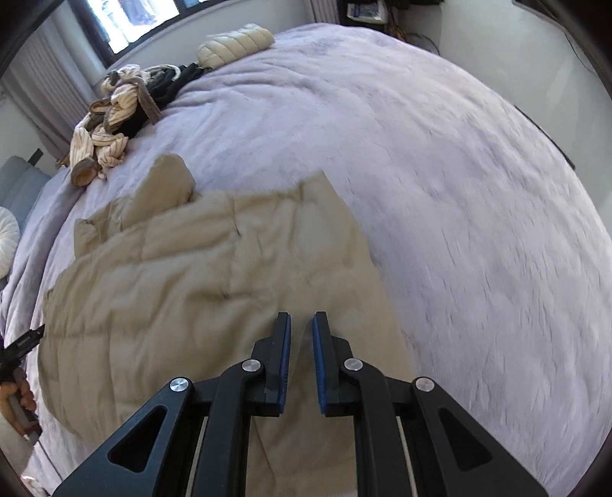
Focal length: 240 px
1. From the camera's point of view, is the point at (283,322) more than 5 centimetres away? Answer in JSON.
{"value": true}
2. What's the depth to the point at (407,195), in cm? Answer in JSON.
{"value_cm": 20.4}
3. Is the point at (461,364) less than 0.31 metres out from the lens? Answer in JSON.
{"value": true}
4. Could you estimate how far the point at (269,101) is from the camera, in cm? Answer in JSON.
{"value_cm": 35.1}
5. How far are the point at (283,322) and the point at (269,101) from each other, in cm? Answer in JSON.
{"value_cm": 39.9}
